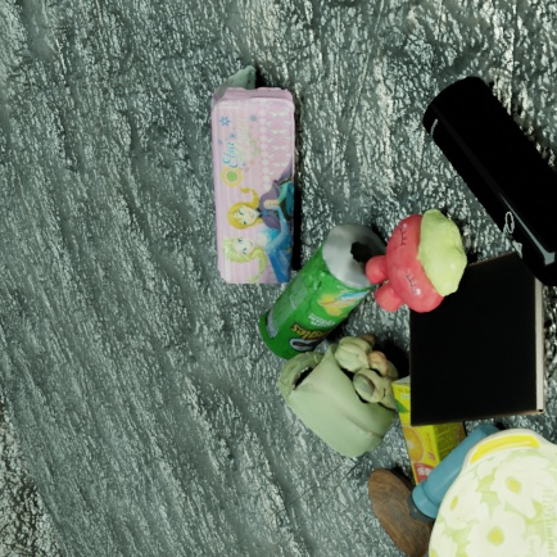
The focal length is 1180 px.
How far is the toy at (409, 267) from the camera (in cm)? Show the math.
Opposite edges: (427, 210), (426, 313)
True size across the line of sight ≈ 9.6 cm
Size in the image = √((427 − 426)² + (313 − 210)²) = 103 px
Depth = focal length × true size ÷ size in the image = 1180 × 9.6 ÷ 103 = 110.0 cm
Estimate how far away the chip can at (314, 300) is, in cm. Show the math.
Opposite edges: (375, 232), (275, 355)
True size across the line of sight ≈ 16.8 cm
Size in the image = √((375 − 275)² + (355 − 232)²) = 159 px
Depth = focal length × true size ÷ size in the image = 1180 × 16.8 ÷ 159 = 124.7 cm
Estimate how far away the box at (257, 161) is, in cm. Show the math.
Opposite edges: (250, 65), (257, 283)
True size across the line of sight ≈ 23.8 cm
Size in the image = √((257 − 250)² + (283 − 65)²) = 218 px
Depth = focal length × true size ÷ size in the image = 1180 × 23.8 ÷ 218 = 128.8 cm
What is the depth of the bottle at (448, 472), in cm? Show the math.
Opposite edges: (483, 423), (414, 519)
True size across the line of sight ≈ 11.6 cm
Size in the image = √((483 − 414)² + (519 − 423)²) = 118 px
Depth = focal length × true size ÷ size in the image = 1180 × 11.6 ÷ 118 = 116.0 cm
